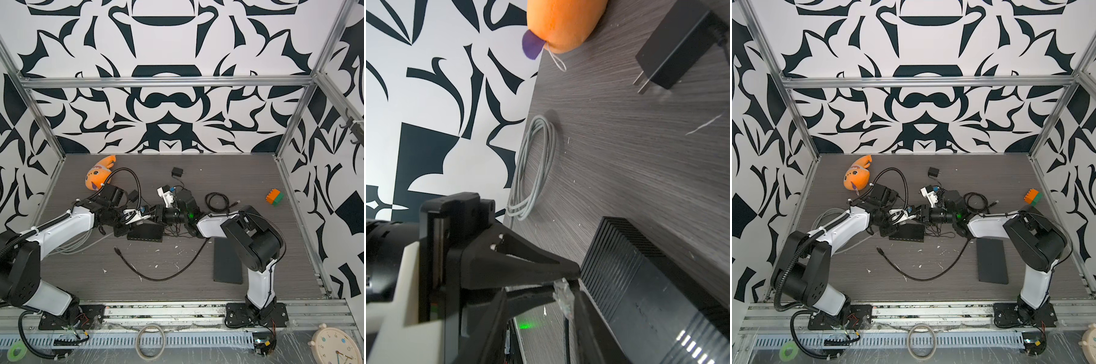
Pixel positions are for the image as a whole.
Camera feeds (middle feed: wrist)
**Which of the spot at (687, 174) and the spot at (586, 208) is at the front, depth-wise?**
spot at (687, 174)

**Which of the spot at (627, 13) and the spot at (409, 52) is the camera farther from?**
spot at (409, 52)

**Okay, how far behind the spot at (720, 287) does the spot at (690, 71) sit, in centimetres? Digits only.**
4

**I'd like the distance from the camera to the spot at (548, 117). (Unit: centimetres) Digits only.**
40

**Give the 3D distance separating the spot at (690, 71) and the spot at (586, 208). (Unit: centimetres) Digits only.**
16

